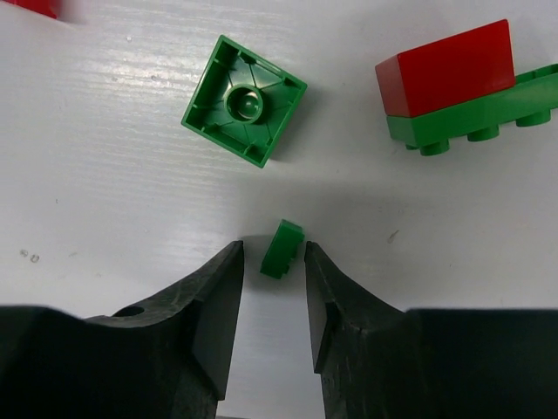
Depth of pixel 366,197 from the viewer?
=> Around 14.3 centimetres.
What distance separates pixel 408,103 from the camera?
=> I'd say 10.3 centimetres.
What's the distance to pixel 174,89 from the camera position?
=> The depth is 13.3 centimetres.
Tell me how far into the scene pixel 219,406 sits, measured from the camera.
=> I'd estimate 17.8 centimetres.
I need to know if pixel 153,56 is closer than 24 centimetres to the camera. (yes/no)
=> Yes.
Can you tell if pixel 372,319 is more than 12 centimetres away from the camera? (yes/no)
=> No.
